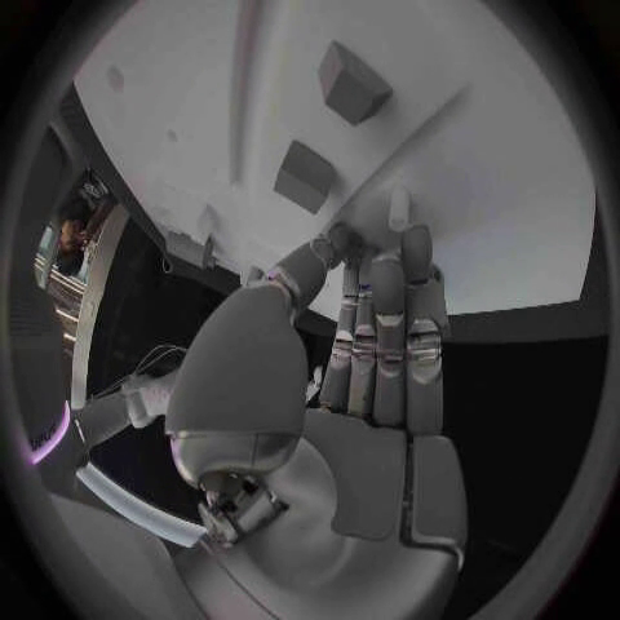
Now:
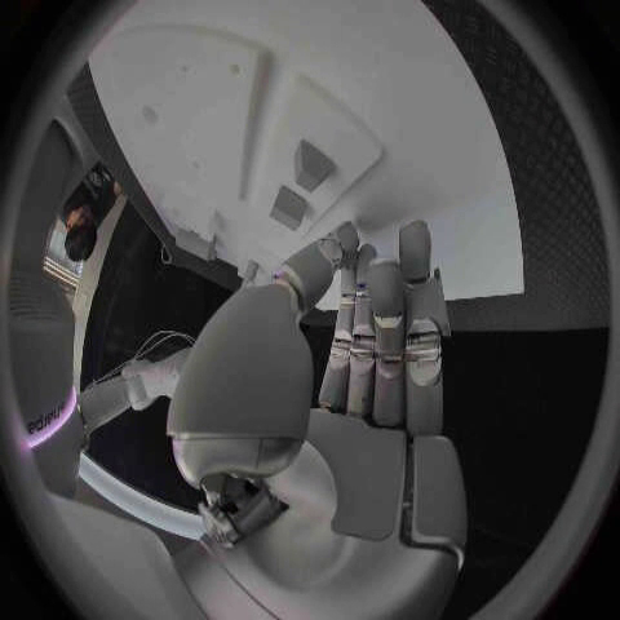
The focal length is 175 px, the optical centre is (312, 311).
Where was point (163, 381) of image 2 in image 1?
[163, 399]
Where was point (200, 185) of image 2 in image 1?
[183, 168]
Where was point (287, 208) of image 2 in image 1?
[306, 173]
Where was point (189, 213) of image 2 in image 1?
[174, 209]
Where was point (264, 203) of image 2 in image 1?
[266, 180]
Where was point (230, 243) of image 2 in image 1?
[229, 246]
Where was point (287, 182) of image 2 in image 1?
[301, 133]
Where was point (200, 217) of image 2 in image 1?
[188, 213]
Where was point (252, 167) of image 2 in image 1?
[248, 125]
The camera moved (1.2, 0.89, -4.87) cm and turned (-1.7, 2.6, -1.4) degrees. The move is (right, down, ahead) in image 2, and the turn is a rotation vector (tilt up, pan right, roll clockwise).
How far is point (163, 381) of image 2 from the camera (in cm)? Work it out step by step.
Match in image 1: (163, 399)
Lens distortion: too large to triangulate
Estimated depth ~ 32.3 cm
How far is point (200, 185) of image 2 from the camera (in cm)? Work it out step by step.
Match in image 1: (183, 168)
Lens distortion: too large to triangulate
Estimated depth ~ 13.3 cm
